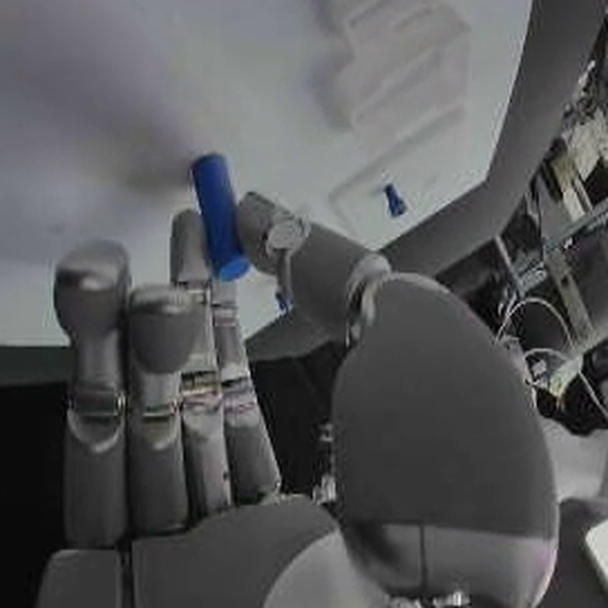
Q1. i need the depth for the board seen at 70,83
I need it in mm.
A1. Close to 74 mm.

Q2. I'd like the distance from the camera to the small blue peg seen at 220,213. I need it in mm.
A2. The camera is 114 mm from the small blue peg seen at 220,213.

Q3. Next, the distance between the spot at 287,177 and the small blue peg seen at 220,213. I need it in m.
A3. Looks like 0.073 m.

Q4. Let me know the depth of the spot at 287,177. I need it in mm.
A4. I'd estimate 176 mm.

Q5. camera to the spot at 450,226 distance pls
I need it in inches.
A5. Maybe 16.5 in.

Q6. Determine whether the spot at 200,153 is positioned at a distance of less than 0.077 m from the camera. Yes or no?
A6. no

